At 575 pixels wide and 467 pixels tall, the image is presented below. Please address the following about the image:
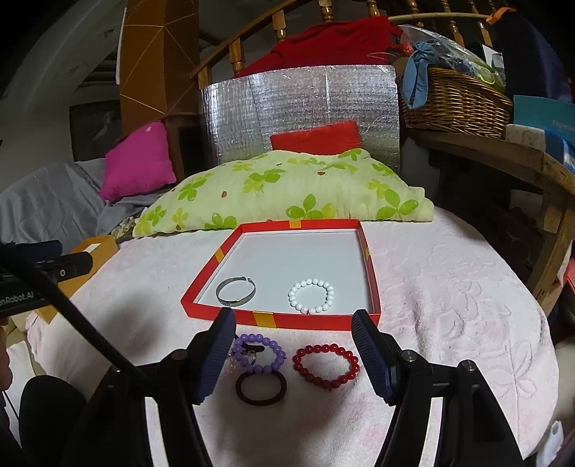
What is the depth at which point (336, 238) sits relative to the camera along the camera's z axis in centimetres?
44.0

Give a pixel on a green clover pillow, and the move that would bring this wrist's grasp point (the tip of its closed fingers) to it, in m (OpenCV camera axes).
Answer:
(280, 190), offset (-0.027, -0.188, 0.392)

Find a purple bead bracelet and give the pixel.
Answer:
(275,350)

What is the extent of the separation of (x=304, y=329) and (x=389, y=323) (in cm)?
11.0

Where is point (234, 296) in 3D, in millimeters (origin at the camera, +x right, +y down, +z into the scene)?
(-85, 65, 320)

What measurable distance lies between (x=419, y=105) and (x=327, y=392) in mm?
735

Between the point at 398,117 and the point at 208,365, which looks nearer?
the point at 208,365

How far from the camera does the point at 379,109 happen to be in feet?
2.59

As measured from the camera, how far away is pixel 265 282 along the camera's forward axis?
1.117ft

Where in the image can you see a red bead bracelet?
[326, 365]

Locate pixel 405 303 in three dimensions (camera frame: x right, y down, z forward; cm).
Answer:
(16.2, 7.1, 27.9)

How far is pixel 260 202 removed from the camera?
1.733 ft

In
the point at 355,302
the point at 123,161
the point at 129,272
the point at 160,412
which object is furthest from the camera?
the point at 123,161

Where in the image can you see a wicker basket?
[456, 104]

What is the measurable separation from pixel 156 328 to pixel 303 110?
1.03m

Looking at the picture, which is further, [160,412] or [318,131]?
[318,131]

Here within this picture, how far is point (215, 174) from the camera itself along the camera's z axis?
0.61 m

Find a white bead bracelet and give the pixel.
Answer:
[311,291]

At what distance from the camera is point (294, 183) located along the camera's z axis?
0.52 m

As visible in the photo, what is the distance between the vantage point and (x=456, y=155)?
497 millimetres

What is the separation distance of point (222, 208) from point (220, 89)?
0.83 metres

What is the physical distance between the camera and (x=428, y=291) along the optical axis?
287 millimetres

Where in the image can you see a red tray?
(316, 322)
